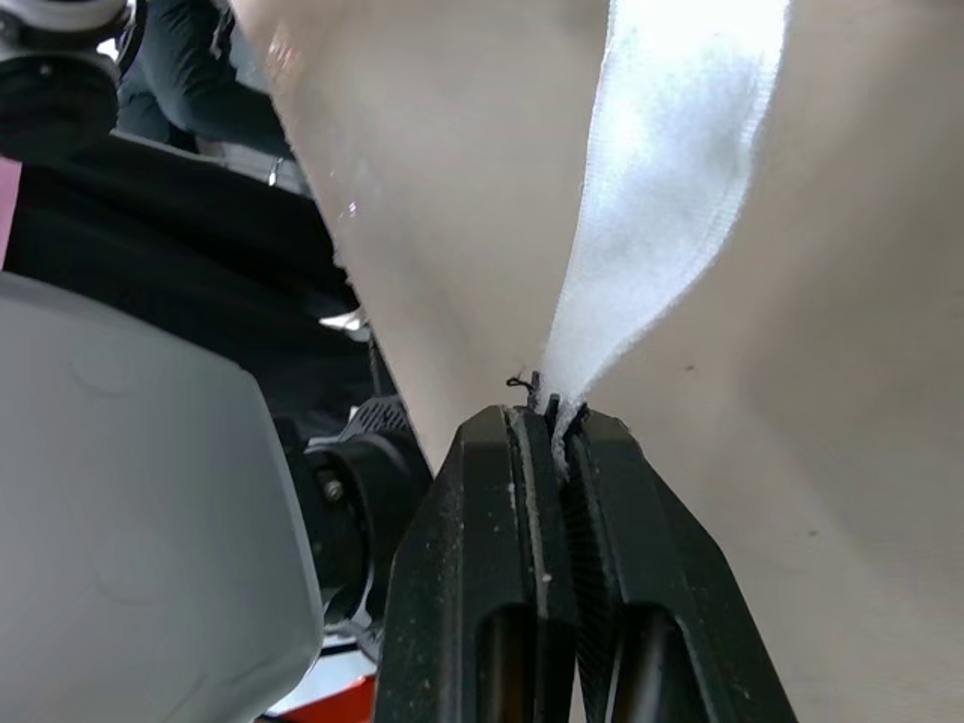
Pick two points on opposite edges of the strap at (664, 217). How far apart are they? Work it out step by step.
Physical size ≈ 1.9 cm
Opposite edges: (582, 202), (729, 230)
Size in the image = √((729 − 582)² + (230 − 202)²) = 150 px
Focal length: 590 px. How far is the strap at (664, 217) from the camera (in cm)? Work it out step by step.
Distance = focal length × physical size ÷ size in the image = 590 × 1.9 ÷ 150 = 7.5 cm
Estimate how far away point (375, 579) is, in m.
0.23
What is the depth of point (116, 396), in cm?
18.7
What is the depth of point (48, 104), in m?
0.24
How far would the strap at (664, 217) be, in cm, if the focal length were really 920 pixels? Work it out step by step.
Distance = focal length × physical size ÷ size in the image = 920 × 1.9 ÷ 150 = 11.7 cm
